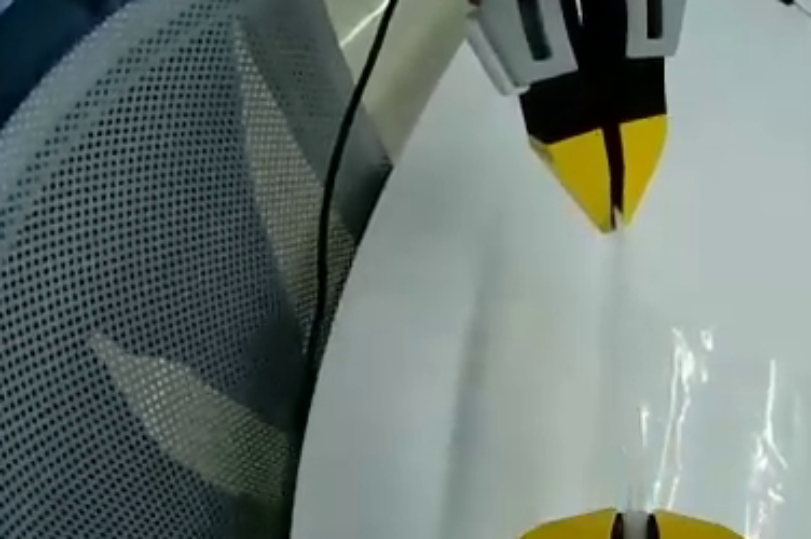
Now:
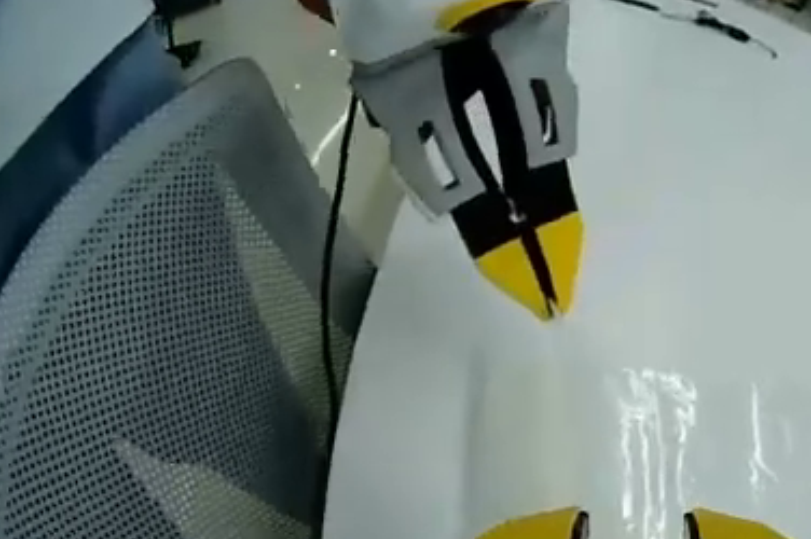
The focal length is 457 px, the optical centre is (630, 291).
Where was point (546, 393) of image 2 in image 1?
[560, 320]
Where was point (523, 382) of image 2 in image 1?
[536, 305]
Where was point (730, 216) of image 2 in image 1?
[760, 170]
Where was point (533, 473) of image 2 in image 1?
[537, 404]
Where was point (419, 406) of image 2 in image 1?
[422, 318]
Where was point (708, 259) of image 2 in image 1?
[736, 208]
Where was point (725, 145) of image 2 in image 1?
[762, 99]
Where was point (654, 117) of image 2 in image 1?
[695, 58]
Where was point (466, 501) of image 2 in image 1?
[462, 428]
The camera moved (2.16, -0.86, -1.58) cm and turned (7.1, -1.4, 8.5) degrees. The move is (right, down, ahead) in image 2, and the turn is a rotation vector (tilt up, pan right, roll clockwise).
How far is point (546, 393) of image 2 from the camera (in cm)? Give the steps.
Same point in image 1: (560, 320)
Lens distortion: small
Without the rotation = (560, 320) rotated by (-7.1, 1.4, -8.5) degrees = (580, 387)
Parallax in x = 580 - 546 = 34 px
Pixels from centre = 580 - 630 = -50 px
Depth = (focal length · move right - pixels from centre · move ahead) / parallax = (457 · 2.16 - (-50) · (-1.58)) / 34 = (987.12 - 79) / 34 = 908.12 / 34 = 26.7 cm
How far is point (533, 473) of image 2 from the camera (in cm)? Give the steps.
Same point in image 1: (537, 404)
Lens distortion: too large to triangulate
Depth ≈ 22.5 cm
